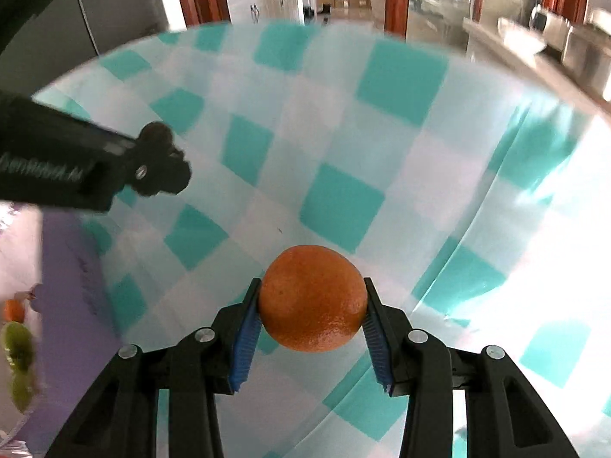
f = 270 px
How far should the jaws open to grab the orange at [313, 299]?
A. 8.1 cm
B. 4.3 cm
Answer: B.
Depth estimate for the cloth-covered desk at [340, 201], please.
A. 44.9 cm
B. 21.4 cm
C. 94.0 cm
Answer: B.
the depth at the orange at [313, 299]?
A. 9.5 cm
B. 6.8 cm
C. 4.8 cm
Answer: A.
